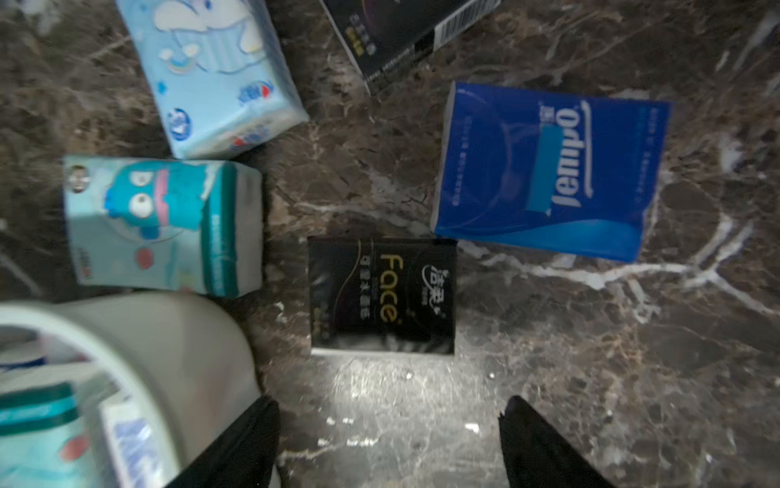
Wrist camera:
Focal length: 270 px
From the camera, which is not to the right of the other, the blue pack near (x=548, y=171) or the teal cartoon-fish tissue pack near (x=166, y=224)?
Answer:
the teal cartoon-fish tissue pack
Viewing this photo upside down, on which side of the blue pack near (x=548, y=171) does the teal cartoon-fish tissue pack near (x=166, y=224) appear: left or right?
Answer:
right
